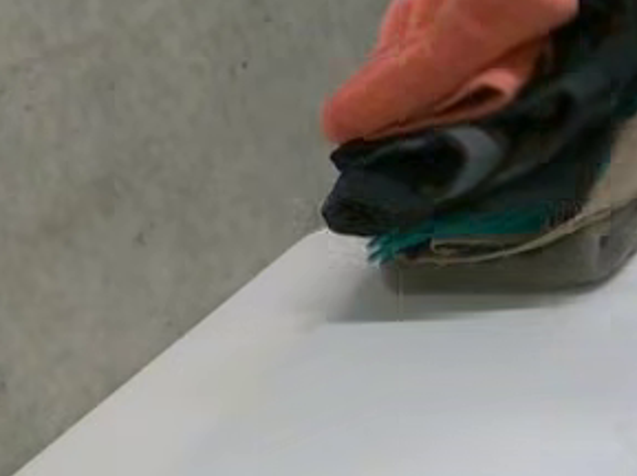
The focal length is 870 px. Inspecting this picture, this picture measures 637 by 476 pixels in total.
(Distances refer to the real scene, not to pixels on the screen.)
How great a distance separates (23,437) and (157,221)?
9.47 inches

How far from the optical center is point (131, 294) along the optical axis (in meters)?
0.815

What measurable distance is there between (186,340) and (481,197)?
0.368 m

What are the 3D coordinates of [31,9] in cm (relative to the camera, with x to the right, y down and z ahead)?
(-26.1, -20.8, 76.0)

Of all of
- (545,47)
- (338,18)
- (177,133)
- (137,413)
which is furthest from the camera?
(338,18)

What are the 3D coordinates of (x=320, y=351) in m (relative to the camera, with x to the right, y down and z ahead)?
(0.001, 0.087, 0.683)

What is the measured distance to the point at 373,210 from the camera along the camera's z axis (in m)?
0.623

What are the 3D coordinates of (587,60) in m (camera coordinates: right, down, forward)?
(0.168, -0.112, 0.547)

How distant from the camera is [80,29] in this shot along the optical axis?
799 mm

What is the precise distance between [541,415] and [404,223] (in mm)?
183

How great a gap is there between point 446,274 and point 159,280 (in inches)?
11.85

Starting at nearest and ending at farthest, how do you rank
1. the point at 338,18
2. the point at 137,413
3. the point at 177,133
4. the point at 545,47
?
1. the point at 545,47
2. the point at 137,413
3. the point at 177,133
4. the point at 338,18

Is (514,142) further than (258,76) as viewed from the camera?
No

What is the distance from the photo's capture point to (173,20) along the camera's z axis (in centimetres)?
88.8

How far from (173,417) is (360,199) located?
9.04 inches

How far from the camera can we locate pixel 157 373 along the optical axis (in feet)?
2.592

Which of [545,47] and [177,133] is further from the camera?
[177,133]

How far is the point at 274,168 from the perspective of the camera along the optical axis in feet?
3.231

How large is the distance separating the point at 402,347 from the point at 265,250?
13.93 inches

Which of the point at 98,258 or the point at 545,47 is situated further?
the point at 98,258

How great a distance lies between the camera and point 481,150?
55.4 centimetres

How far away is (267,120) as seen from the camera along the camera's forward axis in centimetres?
98.4

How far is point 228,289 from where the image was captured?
0.911 meters
